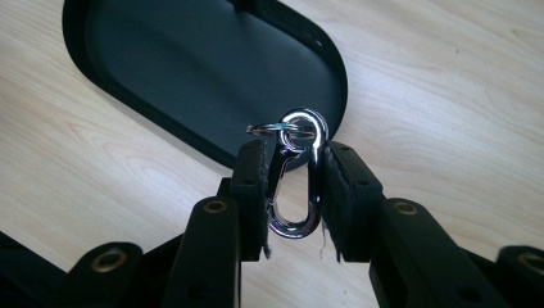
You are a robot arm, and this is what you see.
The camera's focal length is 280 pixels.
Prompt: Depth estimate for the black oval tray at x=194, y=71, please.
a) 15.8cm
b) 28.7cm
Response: b

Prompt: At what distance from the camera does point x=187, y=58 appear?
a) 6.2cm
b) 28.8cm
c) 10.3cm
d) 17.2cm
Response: b

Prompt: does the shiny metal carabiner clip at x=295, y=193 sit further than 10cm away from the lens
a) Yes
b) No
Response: a

